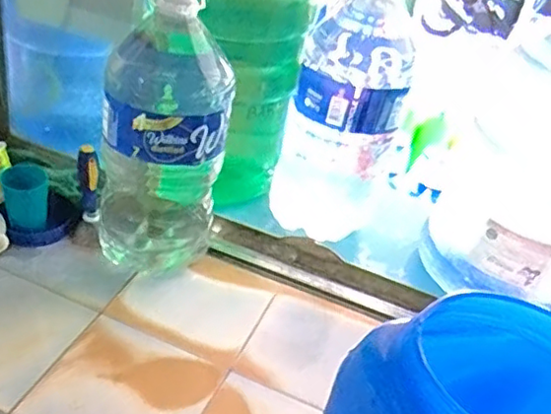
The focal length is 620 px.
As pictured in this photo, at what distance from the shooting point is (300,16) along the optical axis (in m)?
0.94

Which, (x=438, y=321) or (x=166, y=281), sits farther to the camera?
(x=166, y=281)

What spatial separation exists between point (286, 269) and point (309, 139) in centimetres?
21.3

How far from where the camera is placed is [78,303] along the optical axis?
0.86 meters

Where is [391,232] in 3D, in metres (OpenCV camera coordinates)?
(0.194, 0.045, 1.090)

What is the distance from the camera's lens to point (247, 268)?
102.5cm

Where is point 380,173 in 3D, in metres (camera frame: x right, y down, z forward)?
(0.160, -0.049, 1.001)

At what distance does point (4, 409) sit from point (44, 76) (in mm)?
582

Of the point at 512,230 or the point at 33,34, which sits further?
the point at 33,34

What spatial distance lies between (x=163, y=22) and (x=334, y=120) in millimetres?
278

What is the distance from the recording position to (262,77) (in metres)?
0.95

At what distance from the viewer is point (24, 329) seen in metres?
0.79

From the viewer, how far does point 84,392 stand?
736 millimetres

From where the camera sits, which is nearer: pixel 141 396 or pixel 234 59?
pixel 141 396

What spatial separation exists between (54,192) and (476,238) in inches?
25.30

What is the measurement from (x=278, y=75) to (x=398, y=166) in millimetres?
233

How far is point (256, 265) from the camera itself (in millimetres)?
1032

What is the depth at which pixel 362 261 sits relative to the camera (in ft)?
3.38

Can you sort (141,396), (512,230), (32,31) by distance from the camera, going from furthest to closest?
(32,31) > (512,230) > (141,396)

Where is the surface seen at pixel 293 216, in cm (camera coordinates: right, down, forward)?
(2.8, 1.7, 105.0)

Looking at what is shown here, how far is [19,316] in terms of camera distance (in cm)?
81.1

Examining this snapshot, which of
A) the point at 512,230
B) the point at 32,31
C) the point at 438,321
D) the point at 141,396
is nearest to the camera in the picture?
the point at 438,321

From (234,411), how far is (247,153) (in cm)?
45.6
